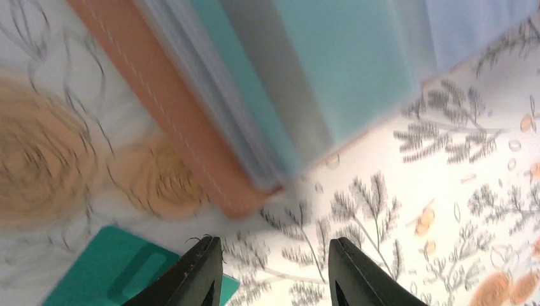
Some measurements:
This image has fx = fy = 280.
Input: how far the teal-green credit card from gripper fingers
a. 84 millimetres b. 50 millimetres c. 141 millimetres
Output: b
